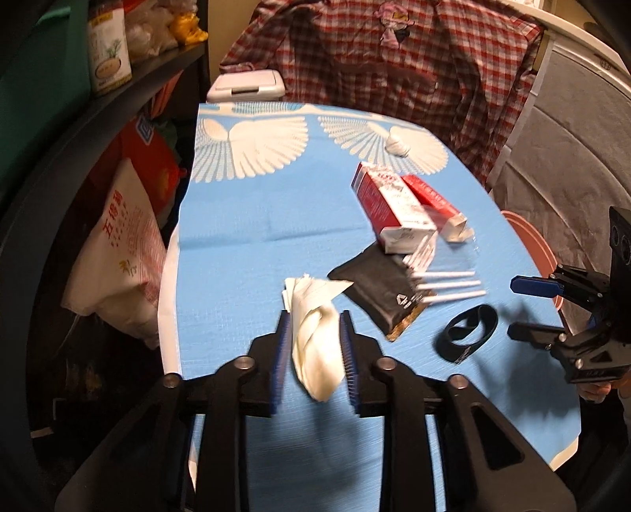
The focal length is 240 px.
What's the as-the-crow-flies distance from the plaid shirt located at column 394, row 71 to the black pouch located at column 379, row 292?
66.4 cm.
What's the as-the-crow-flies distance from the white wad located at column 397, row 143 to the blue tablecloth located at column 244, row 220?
29.0 cm.
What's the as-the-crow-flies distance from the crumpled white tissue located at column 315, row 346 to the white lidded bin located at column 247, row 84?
58.8 cm.
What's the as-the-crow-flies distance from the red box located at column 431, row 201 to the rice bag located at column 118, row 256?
40.3 cm.
